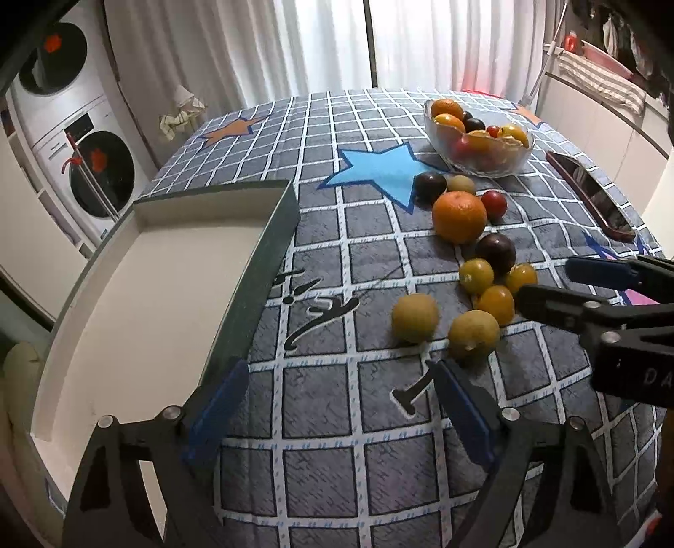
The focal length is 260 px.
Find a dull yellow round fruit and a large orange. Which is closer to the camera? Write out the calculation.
Dull yellow round fruit: pixel (415, 316), depth ≈ 12.3 cm
Large orange: pixel (459, 213), depth ≈ 15.0 cm
Compare the depths: 12.3 < 15.0
Closer: dull yellow round fruit
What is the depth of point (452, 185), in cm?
18.3
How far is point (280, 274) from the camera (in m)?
0.17
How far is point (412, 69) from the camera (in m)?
1.04
